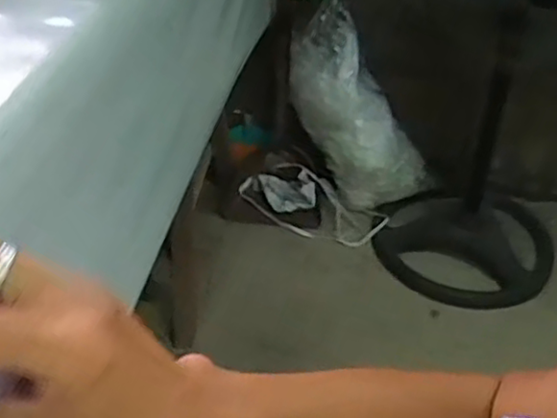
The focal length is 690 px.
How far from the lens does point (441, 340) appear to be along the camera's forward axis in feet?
4.893

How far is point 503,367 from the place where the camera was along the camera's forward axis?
1533 millimetres

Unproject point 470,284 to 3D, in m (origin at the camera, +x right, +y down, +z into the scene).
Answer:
(0.450, 0.177, 1.601)

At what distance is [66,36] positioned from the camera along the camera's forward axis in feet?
1.890

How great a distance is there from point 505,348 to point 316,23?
86.6cm

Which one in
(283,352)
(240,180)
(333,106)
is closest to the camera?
(283,352)

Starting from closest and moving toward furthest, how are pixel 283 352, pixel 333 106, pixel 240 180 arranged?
1. pixel 283 352
2. pixel 333 106
3. pixel 240 180

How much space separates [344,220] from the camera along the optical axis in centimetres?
170.1

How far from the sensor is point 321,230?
5.602ft

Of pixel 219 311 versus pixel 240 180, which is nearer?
pixel 219 311

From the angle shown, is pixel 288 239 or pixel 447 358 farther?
pixel 288 239

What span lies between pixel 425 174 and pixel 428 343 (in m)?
0.426

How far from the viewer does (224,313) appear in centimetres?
147.0

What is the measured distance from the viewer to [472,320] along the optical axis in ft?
4.871

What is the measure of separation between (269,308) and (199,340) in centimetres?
16.4

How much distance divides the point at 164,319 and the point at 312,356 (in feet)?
1.060

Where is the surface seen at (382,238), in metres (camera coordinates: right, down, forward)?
(0.253, 0.071, 1.660)

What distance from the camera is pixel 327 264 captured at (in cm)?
158.3

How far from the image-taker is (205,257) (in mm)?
1592

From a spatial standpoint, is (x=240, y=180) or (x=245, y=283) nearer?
(x=245, y=283)

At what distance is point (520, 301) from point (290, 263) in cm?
51.8

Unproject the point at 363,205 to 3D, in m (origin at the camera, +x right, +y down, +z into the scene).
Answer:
(0.218, -0.009, 1.761)

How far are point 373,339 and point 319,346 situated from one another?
0.117m
